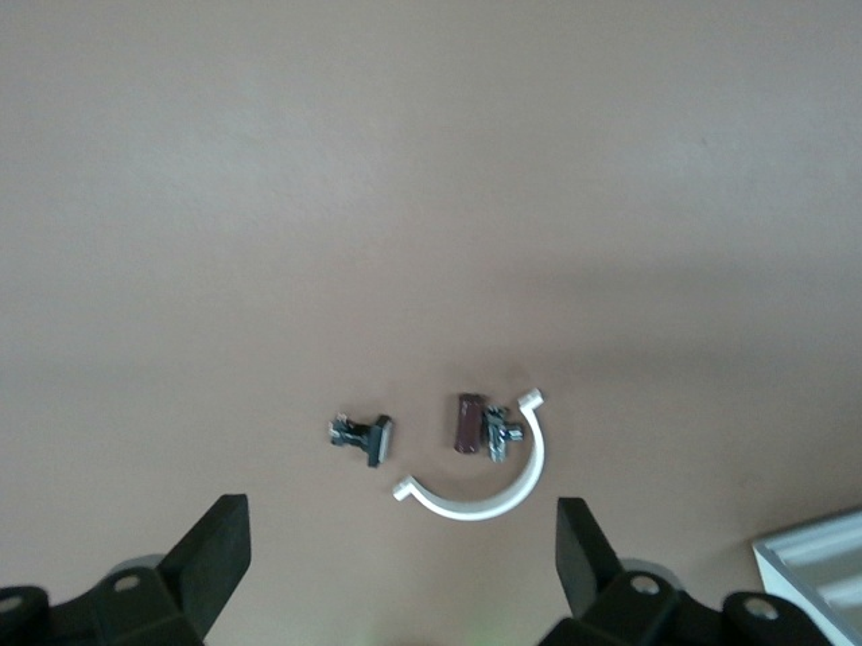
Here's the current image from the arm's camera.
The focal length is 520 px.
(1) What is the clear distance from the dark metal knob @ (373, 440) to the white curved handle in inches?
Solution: 1.5 inches
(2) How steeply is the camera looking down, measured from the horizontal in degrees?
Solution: 78 deg
